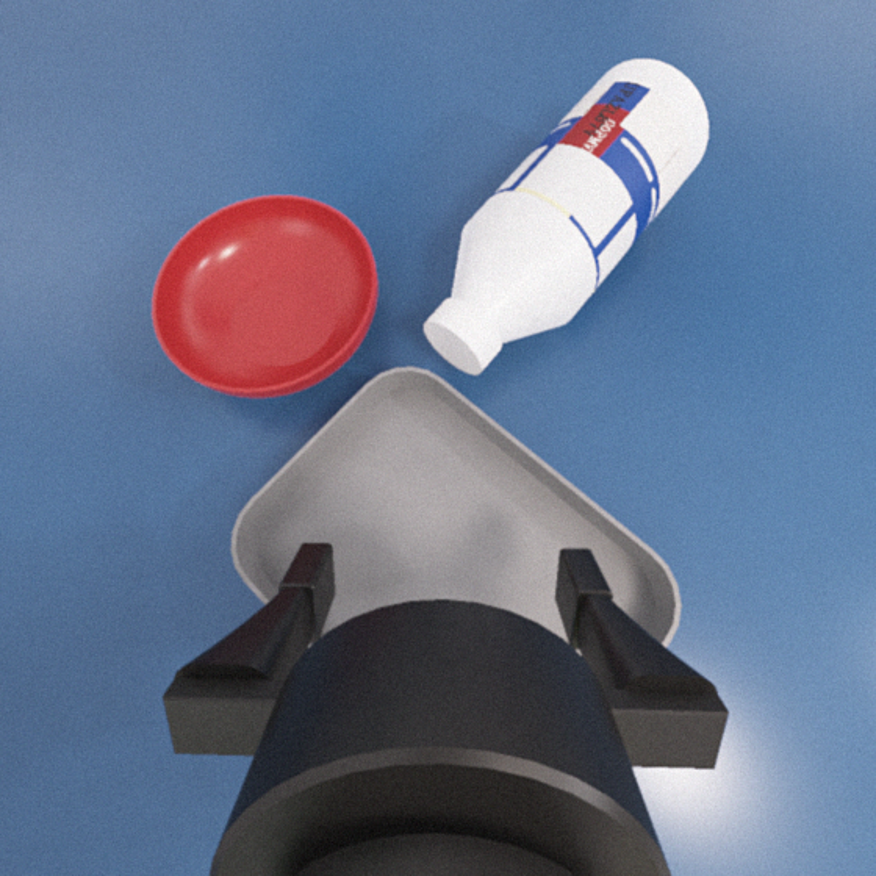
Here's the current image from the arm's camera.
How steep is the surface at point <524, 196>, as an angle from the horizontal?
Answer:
17°
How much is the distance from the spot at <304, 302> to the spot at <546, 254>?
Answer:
0.122 m
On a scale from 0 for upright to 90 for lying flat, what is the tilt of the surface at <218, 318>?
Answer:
66°
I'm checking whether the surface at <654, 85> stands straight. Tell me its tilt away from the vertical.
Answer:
87°
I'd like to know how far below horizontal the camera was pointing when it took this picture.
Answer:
72°
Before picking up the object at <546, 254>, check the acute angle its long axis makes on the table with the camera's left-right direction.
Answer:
51°
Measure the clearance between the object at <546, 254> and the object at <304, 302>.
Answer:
0.025 m
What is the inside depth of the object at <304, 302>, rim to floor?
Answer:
0.025 m
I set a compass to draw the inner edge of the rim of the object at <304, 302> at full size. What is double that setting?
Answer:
0.097 m
